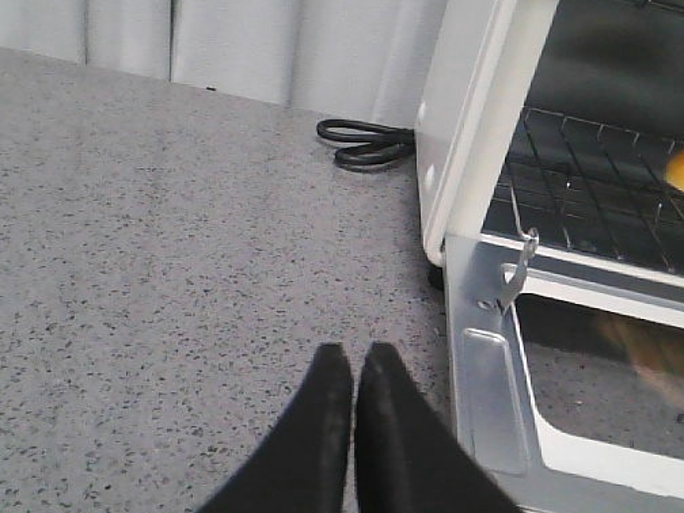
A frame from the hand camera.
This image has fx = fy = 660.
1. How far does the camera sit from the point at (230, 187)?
Roughly 44.1 cm.
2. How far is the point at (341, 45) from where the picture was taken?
Roughly 57.3 cm.
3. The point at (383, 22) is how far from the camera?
Roughly 56.0 cm.
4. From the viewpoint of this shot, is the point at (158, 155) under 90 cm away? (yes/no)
Yes.
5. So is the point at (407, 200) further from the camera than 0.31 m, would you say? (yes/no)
Yes.
